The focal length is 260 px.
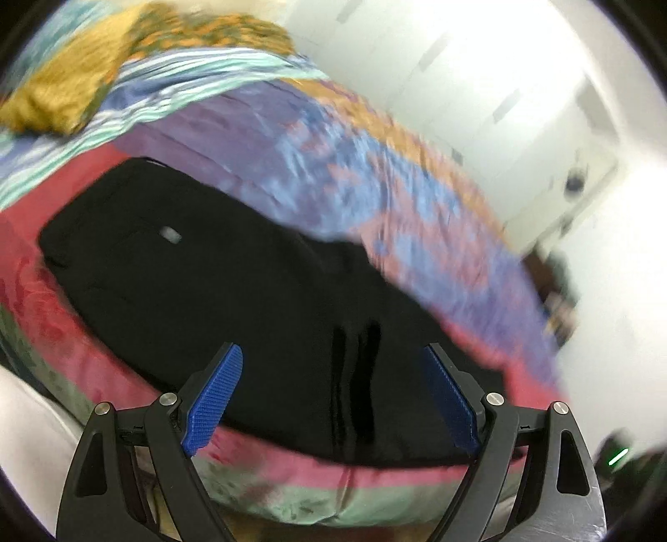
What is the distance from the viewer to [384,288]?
0.322m

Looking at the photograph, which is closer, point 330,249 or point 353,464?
point 353,464

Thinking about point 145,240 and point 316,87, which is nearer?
point 145,240

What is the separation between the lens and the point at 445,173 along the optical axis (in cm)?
103.3

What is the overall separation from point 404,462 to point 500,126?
254.5 cm

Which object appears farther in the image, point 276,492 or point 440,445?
point 440,445

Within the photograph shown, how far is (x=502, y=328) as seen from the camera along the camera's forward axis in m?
0.479

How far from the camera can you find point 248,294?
21.6 centimetres

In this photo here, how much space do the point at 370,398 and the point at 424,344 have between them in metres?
0.122

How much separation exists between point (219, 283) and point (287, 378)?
98mm

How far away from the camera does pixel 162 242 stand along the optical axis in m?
0.196

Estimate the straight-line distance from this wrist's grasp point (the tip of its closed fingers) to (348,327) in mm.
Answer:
125

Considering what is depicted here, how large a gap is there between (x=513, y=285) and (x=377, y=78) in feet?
6.405

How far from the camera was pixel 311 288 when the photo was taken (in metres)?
0.260

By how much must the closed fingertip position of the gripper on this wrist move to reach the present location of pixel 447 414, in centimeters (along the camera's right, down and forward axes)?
(4.2, 1.4, -5.6)

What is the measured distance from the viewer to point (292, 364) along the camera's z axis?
197 millimetres

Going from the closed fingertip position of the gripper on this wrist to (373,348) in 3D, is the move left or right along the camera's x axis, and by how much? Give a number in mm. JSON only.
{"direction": "right", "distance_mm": 46}

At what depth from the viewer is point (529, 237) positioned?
2220 millimetres

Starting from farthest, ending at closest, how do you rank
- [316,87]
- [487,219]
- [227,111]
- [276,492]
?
[487,219]
[316,87]
[227,111]
[276,492]

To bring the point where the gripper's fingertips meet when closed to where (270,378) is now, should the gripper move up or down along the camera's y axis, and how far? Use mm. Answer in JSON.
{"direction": "down", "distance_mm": 43}

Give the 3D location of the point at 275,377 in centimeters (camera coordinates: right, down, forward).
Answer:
(-4.1, 7.8, 18.3)

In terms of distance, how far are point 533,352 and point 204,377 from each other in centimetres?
78.6

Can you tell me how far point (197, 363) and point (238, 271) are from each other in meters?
0.096

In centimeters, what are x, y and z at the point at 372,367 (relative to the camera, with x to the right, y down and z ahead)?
(4.3, 8.9, 23.6)

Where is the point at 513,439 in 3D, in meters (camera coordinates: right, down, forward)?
(0.049, 0.044, 0.044)

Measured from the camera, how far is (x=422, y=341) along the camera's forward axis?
30.0 centimetres

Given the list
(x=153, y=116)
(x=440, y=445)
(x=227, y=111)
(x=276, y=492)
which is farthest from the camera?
(x=227, y=111)
